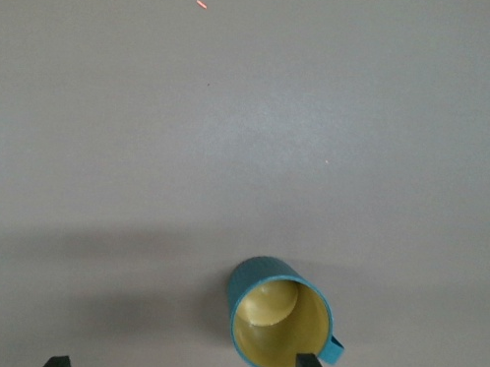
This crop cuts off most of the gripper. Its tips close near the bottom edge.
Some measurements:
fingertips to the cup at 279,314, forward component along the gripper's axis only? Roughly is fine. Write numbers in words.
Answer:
twenty-two centimetres
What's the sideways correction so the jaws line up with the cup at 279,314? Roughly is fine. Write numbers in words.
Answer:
nine centimetres right
